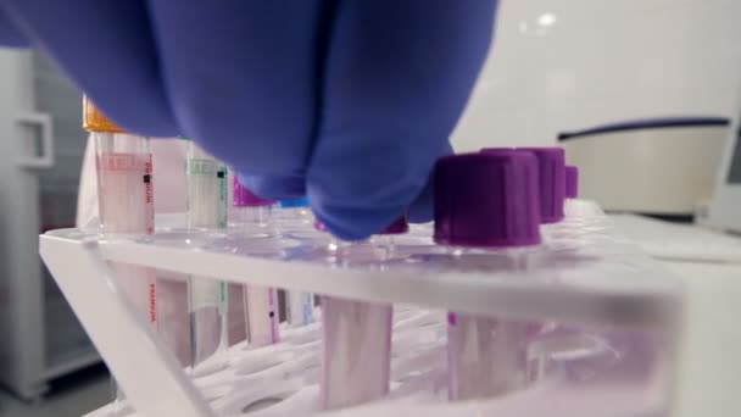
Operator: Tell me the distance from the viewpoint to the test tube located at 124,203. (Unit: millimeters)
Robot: about 151 millimeters
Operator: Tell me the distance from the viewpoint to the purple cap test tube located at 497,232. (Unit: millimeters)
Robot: about 97 millimeters
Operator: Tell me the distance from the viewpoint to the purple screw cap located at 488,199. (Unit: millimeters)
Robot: about 97 millimeters
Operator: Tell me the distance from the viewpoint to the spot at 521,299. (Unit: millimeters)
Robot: about 76 millimeters
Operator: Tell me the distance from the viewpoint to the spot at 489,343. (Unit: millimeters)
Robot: about 107 millimeters
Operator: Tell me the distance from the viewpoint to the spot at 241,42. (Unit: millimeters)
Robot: about 79 millimeters
